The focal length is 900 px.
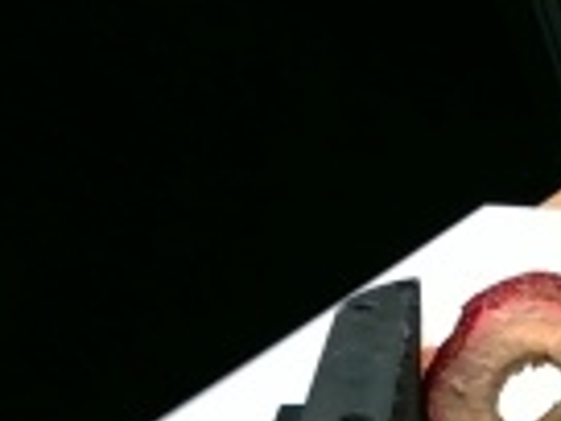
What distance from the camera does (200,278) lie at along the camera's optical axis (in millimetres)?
1440

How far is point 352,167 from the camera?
1.54m

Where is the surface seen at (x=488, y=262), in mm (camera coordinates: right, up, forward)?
(123, -30, 520)

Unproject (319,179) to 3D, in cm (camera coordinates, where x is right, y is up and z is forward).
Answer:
(7.0, 5.0, 151.5)

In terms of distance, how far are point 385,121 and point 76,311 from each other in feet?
1.94

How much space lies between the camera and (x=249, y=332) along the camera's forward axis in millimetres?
1480

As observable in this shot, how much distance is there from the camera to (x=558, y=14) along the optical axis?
1518 millimetres

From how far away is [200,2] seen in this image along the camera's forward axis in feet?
4.64

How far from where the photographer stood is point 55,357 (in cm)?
135.6

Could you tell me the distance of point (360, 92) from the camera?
5.042ft

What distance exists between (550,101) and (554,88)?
0.083 feet

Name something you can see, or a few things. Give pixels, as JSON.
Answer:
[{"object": "red ring-shaped fruit slice", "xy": [546, 406]}]

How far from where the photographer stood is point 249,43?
1.45 m

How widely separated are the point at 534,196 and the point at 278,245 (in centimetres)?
53.9
